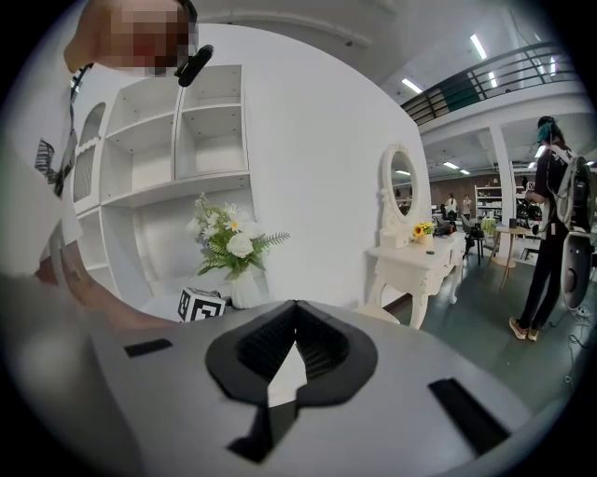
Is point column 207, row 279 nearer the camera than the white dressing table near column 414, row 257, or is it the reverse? point column 207, row 279
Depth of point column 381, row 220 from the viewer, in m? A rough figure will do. 1.08
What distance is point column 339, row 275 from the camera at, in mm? 995
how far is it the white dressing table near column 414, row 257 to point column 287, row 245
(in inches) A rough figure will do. 32
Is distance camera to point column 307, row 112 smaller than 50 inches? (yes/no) yes
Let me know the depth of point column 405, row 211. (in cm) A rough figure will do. 115
